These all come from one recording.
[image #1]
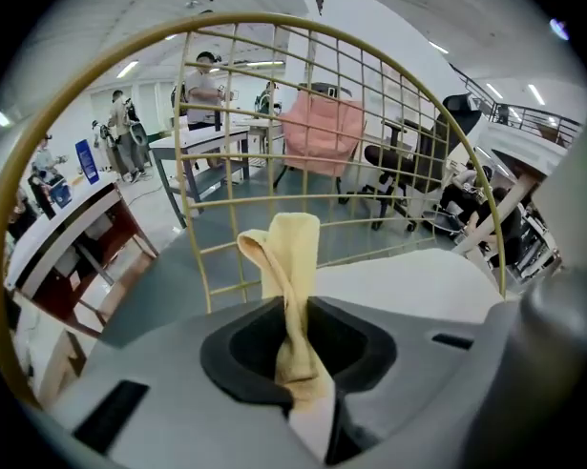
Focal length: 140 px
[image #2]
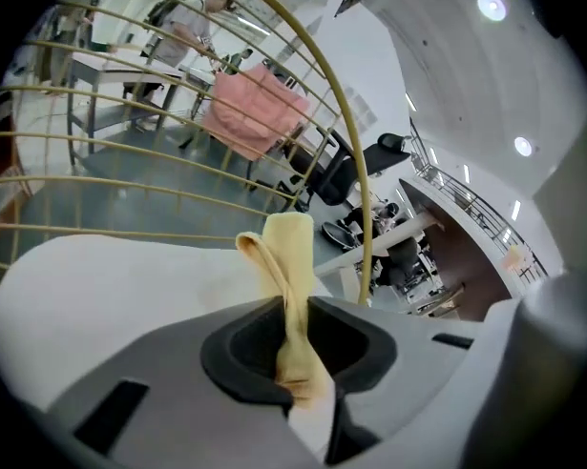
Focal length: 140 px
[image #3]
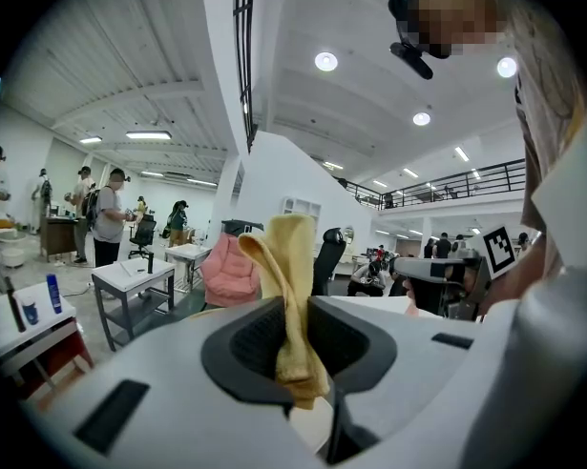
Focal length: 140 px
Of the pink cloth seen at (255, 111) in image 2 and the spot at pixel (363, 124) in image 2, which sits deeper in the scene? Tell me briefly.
The spot at pixel (363, 124) in image 2 is further.
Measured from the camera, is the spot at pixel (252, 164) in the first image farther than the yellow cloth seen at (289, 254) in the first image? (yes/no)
yes
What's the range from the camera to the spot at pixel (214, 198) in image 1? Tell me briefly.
The spot at pixel (214, 198) in image 1 sits about 117.0 centimeters away.
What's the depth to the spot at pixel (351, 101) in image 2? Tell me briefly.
About 206.0 centimeters.
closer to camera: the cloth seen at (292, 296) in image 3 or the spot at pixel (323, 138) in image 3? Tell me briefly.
The cloth seen at (292, 296) in image 3 is nearer.
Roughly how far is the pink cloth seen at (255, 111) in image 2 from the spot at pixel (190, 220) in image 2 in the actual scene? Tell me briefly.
Somewhere around 104.7 centimeters.
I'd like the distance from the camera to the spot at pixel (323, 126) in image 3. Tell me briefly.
Around 542.4 centimeters.
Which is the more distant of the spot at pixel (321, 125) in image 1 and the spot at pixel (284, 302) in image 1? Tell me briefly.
My answer is the spot at pixel (321, 125) in image 1.
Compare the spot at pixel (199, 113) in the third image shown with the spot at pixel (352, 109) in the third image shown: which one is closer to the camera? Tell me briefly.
That's the spot at pixel (199, 113) in the third image shown.
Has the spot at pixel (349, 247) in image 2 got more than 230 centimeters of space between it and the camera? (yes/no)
no
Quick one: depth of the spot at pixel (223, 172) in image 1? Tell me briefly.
Roughly 108.3 centimeters from the viewpoint.
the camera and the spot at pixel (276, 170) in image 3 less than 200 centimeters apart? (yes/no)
no
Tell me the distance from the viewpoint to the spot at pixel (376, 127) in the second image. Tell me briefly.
It's 238.9 centimeters away.
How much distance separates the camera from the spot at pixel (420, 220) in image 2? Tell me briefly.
I'd estimate 30.8 centimeters.
